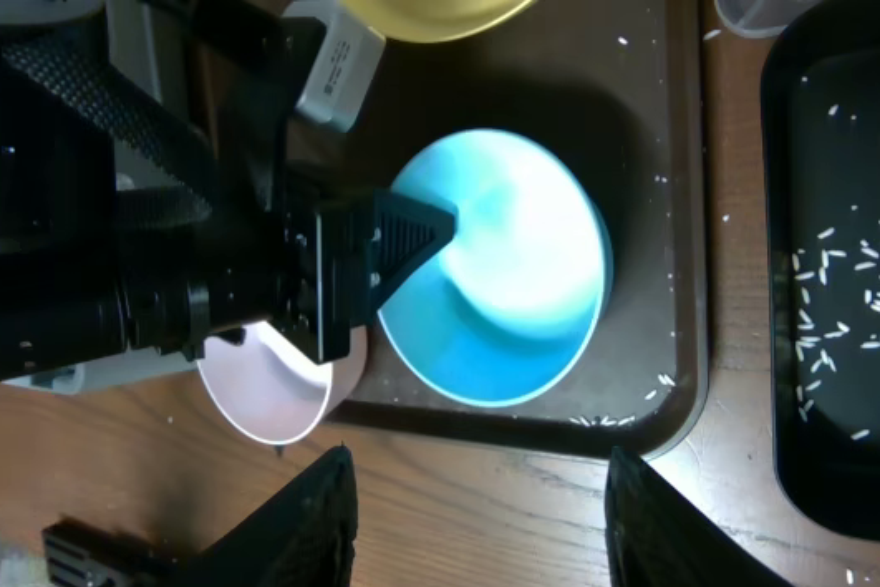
If you covered the right half of this photo with your hand, would most of the black tray near x=849, y=481 still be visible?
No.

Swinging the camera to the right, is the black tray near x=849, y=481 lost from view later or earlier than the middle of the current shot?
Later.

